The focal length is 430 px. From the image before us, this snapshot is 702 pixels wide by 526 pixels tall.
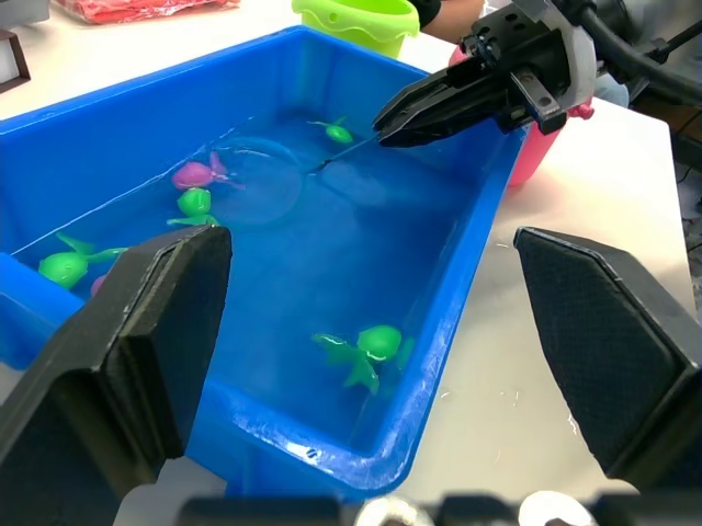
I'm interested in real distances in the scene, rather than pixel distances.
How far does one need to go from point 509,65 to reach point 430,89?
48mm

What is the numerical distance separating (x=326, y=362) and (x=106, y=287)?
0.449 feet

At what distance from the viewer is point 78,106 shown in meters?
0.185

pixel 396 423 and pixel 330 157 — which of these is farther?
pixel 330 157

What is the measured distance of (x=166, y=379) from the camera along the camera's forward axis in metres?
0.063

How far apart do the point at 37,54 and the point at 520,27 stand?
1.385 ft

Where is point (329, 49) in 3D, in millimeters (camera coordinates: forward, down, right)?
(300, -148, -14)

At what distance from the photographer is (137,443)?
0.062 m

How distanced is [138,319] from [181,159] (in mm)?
230

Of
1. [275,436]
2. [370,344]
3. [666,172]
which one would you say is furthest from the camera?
[666,172]

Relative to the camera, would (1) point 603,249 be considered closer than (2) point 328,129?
Yes

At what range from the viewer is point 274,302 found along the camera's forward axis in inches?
8.39

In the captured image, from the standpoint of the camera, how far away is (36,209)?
0.189 metres

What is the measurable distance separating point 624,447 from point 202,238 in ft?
0.260

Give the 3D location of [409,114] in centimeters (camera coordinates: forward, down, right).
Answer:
(26.1, -8.9, 3.7)

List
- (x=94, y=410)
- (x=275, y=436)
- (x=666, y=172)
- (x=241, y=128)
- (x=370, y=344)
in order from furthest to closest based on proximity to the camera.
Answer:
(x=666, y=172)
(x=241, y=128)
(x=370, y=344)
(x=275, y=436)
(x=94, y=410)

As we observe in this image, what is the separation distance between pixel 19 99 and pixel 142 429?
14.56 inches

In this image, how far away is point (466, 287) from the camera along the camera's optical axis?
160mm

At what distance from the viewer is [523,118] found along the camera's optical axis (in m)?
0.235

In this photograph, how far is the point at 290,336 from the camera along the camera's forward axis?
199 millimetres

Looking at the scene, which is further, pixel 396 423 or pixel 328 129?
pixel 328 129

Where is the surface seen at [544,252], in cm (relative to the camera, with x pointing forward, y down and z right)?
(8.8, -0.2, 4.0)

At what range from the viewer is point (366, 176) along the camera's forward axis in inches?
12.56
